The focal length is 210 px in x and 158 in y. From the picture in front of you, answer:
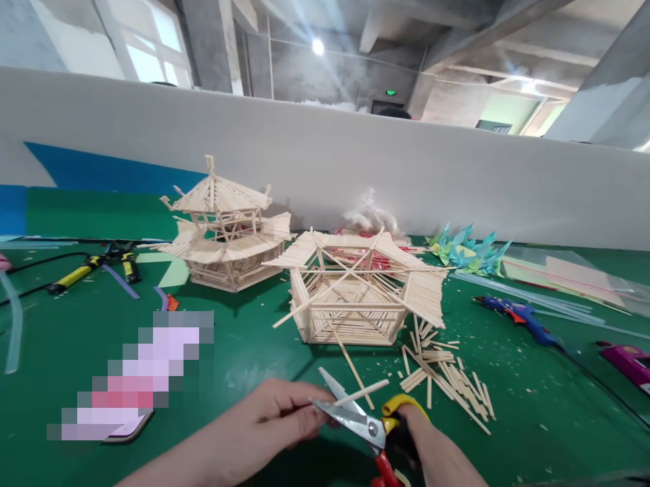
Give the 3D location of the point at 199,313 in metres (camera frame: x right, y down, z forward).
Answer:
(-0.192, 0.145, 0.357)

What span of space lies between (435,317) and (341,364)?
0.546 feet

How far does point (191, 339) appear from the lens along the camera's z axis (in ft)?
1.121

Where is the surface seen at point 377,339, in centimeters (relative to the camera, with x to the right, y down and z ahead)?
(8.6, 20.6, 34.1)

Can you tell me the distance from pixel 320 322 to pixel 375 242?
21.9 cm

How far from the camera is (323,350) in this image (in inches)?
13.05

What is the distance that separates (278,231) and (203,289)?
0.205m

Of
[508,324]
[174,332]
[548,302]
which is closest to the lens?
[174,332]

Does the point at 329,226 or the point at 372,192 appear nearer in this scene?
the point at 372,192

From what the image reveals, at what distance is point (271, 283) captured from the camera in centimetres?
45.3

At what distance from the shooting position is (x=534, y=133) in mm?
5300

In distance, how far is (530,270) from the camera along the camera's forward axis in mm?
571

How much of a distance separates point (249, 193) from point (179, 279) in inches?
10.69

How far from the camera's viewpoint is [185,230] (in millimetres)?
466

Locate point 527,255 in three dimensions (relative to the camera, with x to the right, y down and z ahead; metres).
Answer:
(0.670, 0.055, 0.642)

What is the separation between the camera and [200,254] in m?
0.379

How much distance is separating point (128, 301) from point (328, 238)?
0.376 meters

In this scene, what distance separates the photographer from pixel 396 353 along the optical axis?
1.079ft

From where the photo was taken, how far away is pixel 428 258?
586 millimetres

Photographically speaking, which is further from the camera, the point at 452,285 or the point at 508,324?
the point at 452,285

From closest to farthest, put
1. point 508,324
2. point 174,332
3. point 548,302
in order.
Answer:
point 174,332, point 508,324, point 548,302

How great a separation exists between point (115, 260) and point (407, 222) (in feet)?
2.420

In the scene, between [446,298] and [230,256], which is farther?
[446,298]
